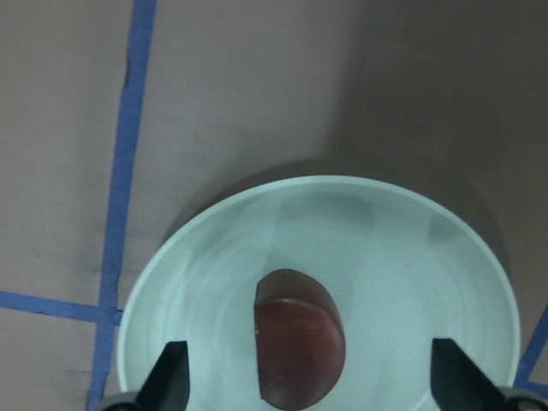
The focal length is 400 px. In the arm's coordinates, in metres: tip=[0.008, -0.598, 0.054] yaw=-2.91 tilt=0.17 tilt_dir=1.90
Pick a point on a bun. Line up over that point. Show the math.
Bun: pixel (299, 338)
Going straight down, the gripper lands at: (303, 328)
Gap right in the picture ≈ -0.002 m
Gap up in the picture ≈ -0.005 m
Picture right, in the arm's axes = (cos(yaw), sin(yaw)) = (cos(-2.91), sin(-2.91)) = (-0.973, -0.230)
Picture up, in the arm's axes = (-sin(yaw), cos(yaw)) = (0.230, -0.973)
Move = gap right × picture right + gap up × picture up = -0.002 × (-0.973, -0.230) + (-0.005) × (0.230, -0.973) = (0.001, 0.005) m
New position = tip + move = (0.008, -0.598) + (0.001, 0.005) = (0.009, -0.593) m
Distance to move = √(0.001² + 0.005²) = 0.005 m
Lined up to begin with (within 0.02 m)? 0.005 < 0.02, so yes
